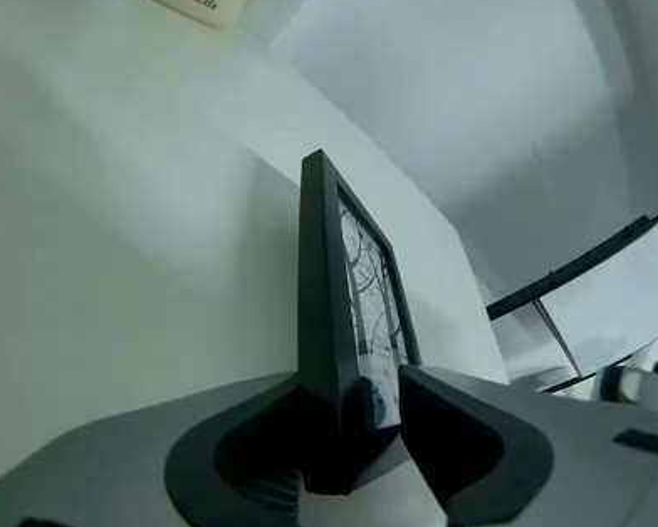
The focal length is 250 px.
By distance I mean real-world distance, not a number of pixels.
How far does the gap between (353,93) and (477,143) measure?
330mm

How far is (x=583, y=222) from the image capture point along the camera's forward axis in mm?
617

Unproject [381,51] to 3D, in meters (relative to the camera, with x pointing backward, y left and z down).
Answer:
(-0.403, -0.097, -0.426)

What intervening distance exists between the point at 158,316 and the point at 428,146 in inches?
24.99

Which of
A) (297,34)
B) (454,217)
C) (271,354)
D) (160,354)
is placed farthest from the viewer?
(454,217)

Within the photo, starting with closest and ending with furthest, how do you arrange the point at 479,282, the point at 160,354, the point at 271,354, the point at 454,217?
the point at 160,354 < the point at 271,354 < the point at 454,217 < the point at 479,282

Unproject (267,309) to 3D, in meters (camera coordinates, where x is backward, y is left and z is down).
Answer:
(-0.120, 0.029, 0.022)

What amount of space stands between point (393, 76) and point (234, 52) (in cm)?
36.2

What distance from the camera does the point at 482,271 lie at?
2.722ft

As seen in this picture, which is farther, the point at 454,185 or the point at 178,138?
the point at 454,185

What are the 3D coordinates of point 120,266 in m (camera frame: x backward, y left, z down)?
(-0.084, 0.080, 0.002)

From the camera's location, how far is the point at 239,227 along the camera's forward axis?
0.434 ft

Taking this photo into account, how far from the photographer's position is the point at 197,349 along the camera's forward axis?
0.09 meters

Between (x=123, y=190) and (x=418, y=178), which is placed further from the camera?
(x=418, y=178)

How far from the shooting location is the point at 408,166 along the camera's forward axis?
0.60m

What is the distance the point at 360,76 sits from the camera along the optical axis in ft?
1.45

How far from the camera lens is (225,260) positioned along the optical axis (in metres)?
0.12

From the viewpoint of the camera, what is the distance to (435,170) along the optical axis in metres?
0.59

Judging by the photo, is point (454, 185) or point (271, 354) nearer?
point (271, 354)

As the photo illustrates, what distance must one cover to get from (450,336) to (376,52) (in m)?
0.53

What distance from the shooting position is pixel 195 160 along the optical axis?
0.13m

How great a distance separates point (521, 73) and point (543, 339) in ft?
4.57

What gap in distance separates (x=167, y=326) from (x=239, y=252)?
0.164 ft
